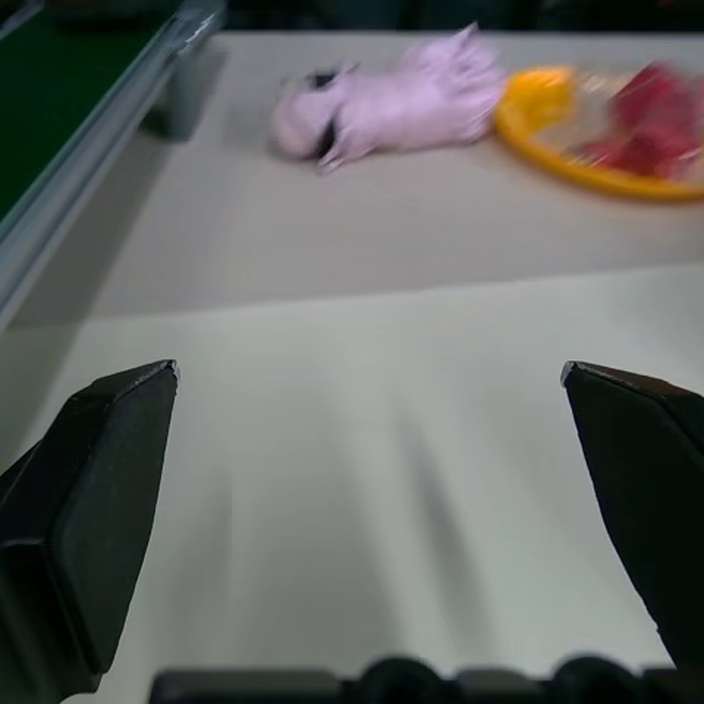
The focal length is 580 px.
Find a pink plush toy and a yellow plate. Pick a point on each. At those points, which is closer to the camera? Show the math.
Pink plush toy: at (437, 99), depth ≈ 38.4 cm
Yellow plate: at (539, 94), depth ≈ 45.5 cm
Comparison: 38.4 < 45.5
Closer to the camera: pink plush toy
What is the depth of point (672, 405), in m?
0.077
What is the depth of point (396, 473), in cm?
22.5
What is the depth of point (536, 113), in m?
0.447
